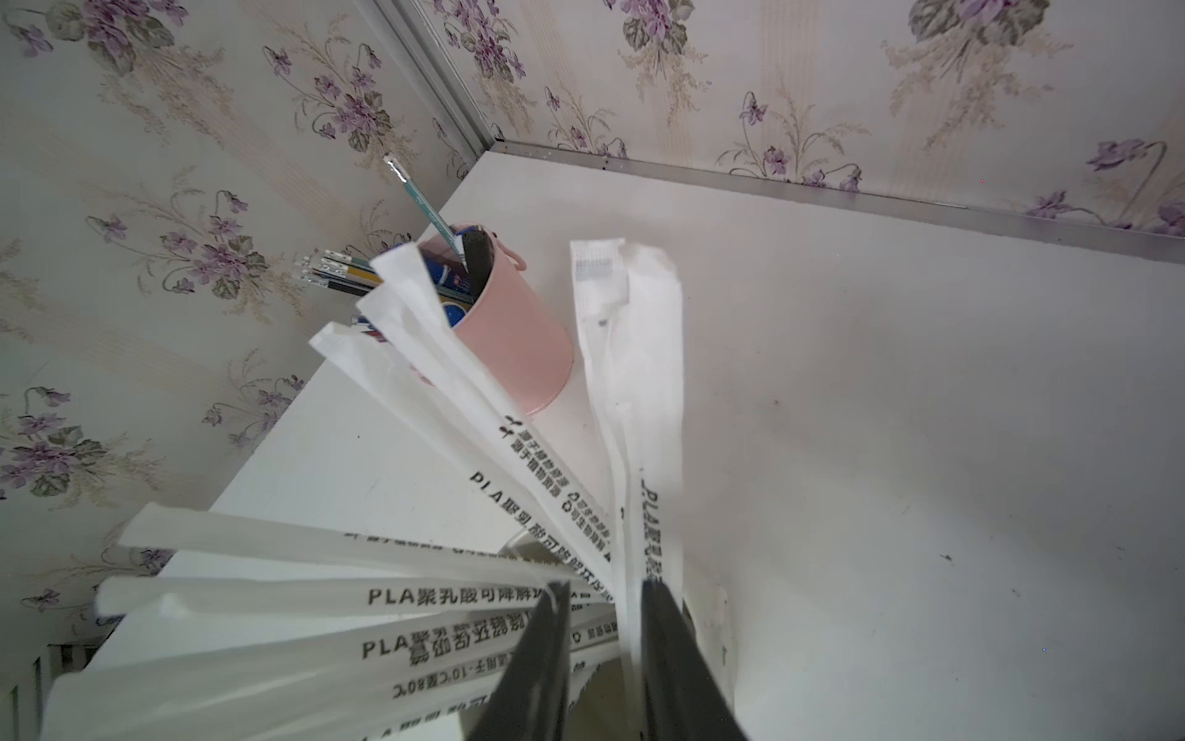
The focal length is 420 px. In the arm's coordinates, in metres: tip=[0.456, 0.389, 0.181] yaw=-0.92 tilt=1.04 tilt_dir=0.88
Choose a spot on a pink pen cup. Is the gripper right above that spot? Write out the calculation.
Pink pen cup: at (512, 333)
Spot straight below the gripper: (709, 622)
Error right in the picture ~ -0.097 m
Error up in the picture ~ 0.153 m
Picture right, in the arm's axes = (cos(yaw), sin(yaw)) = (cos(-0.92), sin(-0.92)) = (0.606, -0.796)
Picture up, in the arm's axes = (-sin(yaw), cos(yaw)) = (0.796, 0.606)
Move = error right * picture right + error up * picture up = -0.097 * (0.606, -0.796) + 0.153 * (0.796, 0.606) = (0.063, 0.170) m
Target = tip + move = (0.456, 0.389) + (0.063, 0.170) = (0.519, 0.559) m
Length of the move = sqrt(0.063**2 + 0.170**2) = 0.181 m
Lined up (within 0.02 m)? 0.181 >= 0.02, so no
